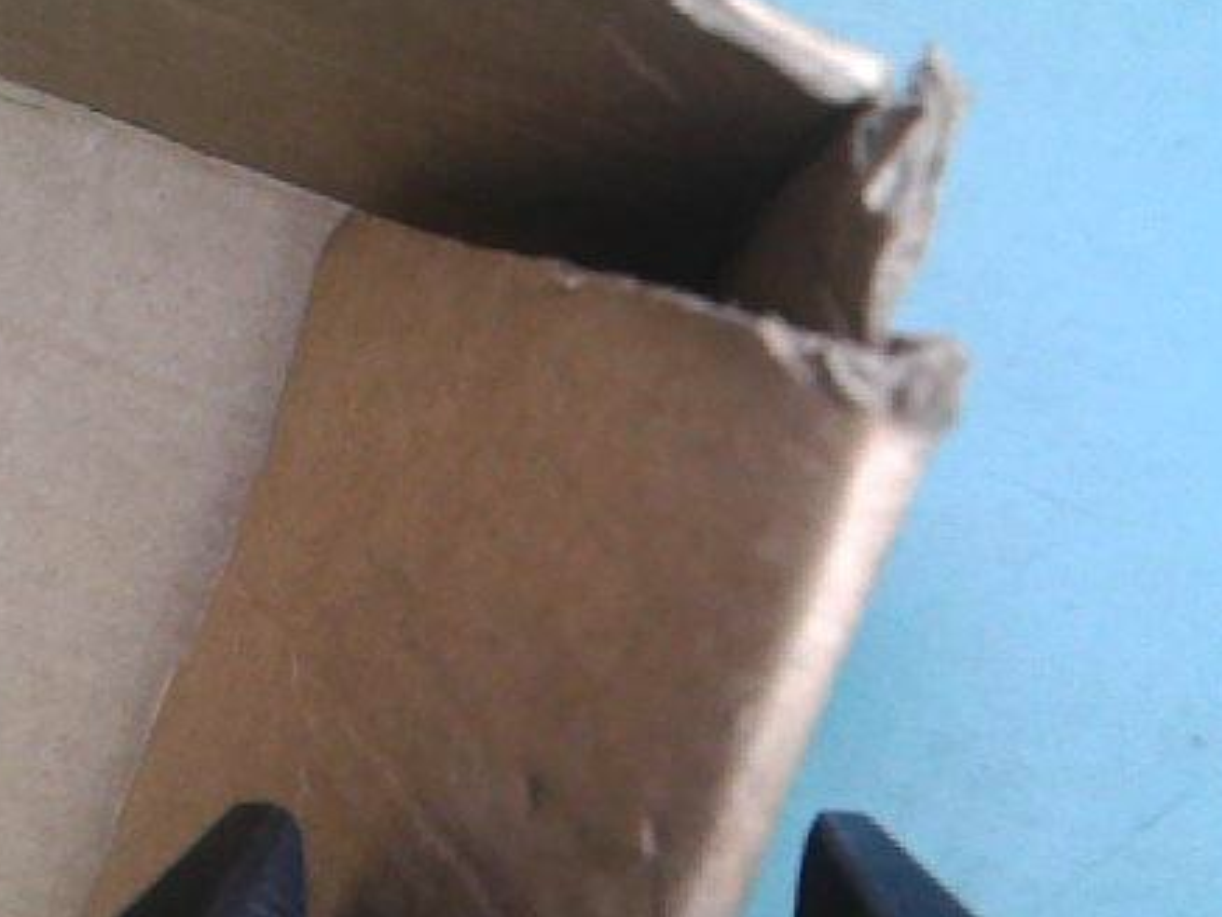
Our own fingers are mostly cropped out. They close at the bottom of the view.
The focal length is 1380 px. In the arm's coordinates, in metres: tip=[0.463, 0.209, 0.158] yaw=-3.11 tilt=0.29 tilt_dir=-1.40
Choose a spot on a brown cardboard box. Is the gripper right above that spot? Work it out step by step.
Brown cardboard box: at (597, 443)
Spot straight below the gripper: (549, 907)
Offset right in the image ≈ 0.003 m
Offset up in the image ≈ 0.041 m
Image right, in the arm's axes = (cos(yaw), sin(yaw)) = (cos(-3.11), sin(-3.11)) = (-1.000, -0.032)
Image up, in the arm's axes = (-sin(yaw), cos(yaw)) = (0.032, -1.000)
Move = offset right * image right + offset up * image up = 0.003 * (-1.000, -0.032) + 0.041 * (0.032, -1.000) = (-0.002, -0.041) m
Goal = tip + move = (0.463, 0.209) + (-0.002, -0.041) = (0.461, 0.168) m
Distance to move = sqrt((-0.002)^2 + (-0.041)^2) = 0.041 m
Lined up (within 0.02 m)? 0.041 >= 0.02, so no
